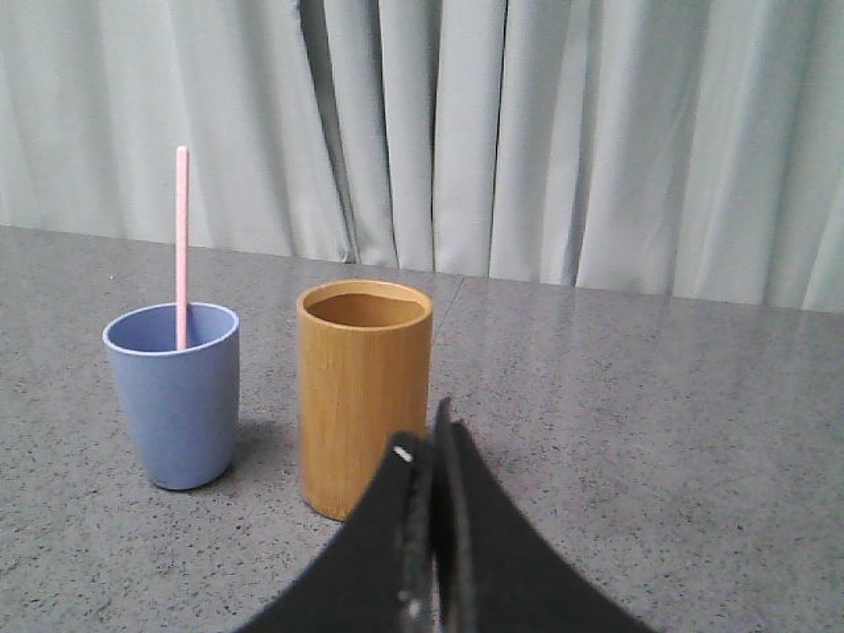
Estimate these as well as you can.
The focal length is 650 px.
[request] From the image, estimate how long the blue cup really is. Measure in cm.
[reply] 12.1 centimeters
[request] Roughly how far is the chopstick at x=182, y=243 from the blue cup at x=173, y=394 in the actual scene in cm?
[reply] 10.9 centimeters
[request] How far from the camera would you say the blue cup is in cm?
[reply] 38.2 centimeters
